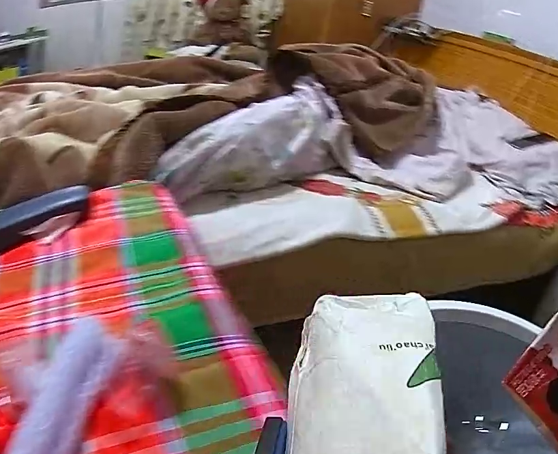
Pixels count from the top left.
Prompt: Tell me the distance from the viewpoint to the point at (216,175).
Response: About 0.705 meters.

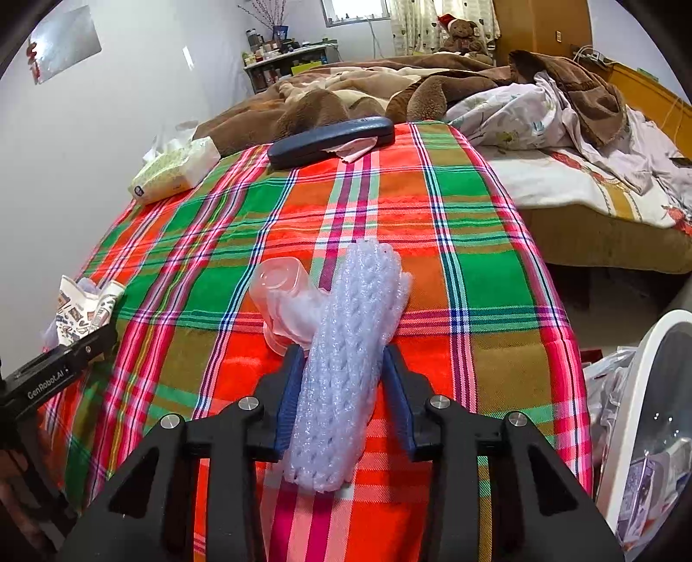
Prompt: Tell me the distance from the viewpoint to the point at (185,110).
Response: About 1.137 meters.

